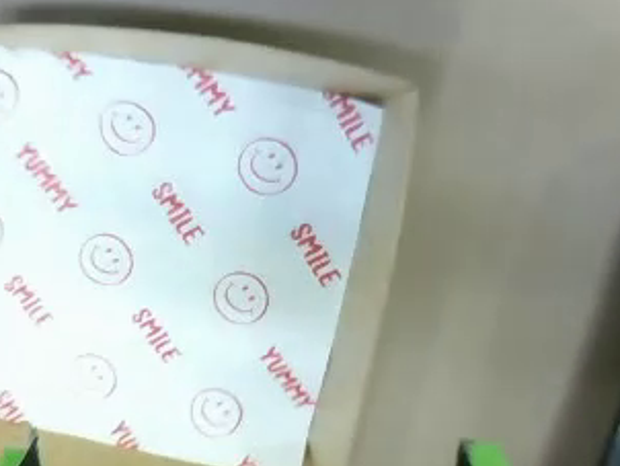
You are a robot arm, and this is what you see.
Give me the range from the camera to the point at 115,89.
0.212 m
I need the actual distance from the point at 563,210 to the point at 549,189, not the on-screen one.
0.008 m
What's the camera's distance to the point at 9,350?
0.236 m
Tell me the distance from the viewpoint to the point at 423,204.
0.223 m
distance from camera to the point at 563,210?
0.221 m
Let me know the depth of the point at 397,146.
0.206 m
